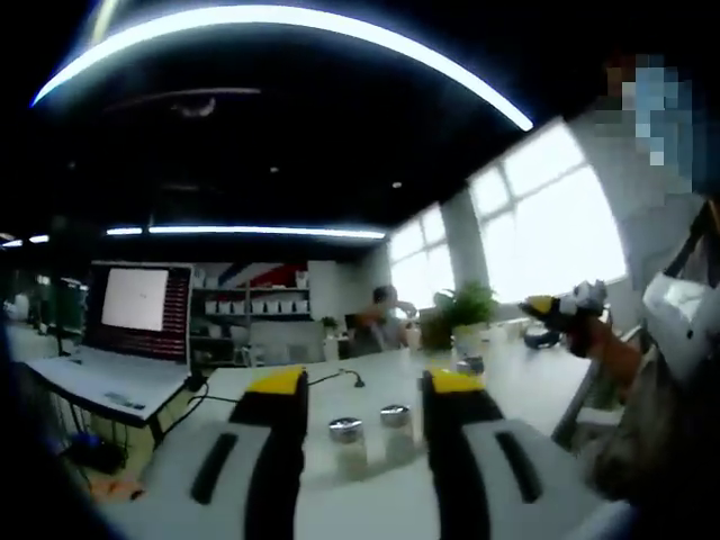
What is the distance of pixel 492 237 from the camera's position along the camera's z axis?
8.973 feet

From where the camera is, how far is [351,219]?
4451mm

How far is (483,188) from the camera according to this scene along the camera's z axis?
280.7 cm

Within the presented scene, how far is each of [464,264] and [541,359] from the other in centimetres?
278.5

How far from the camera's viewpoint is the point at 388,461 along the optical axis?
0.845 ft

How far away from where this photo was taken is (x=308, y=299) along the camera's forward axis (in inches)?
213.98

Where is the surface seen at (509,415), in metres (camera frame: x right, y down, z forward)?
(0.263, 0.272, 0.311)

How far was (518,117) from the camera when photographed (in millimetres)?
1605

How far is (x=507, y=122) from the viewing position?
6.865ft

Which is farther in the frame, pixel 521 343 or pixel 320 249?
pixel 320 249

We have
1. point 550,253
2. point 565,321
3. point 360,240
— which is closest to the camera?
point 565,321

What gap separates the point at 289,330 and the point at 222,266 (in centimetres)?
447.1

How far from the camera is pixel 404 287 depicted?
4.633 metres

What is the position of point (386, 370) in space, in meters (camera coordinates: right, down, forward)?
(0.083, 0.429, 0.917)

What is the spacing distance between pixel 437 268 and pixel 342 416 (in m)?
3.540

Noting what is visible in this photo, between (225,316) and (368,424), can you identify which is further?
(225,316)

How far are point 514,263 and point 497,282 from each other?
34.8 cm

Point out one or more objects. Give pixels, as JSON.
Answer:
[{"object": "worktop", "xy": [371, 495]}]
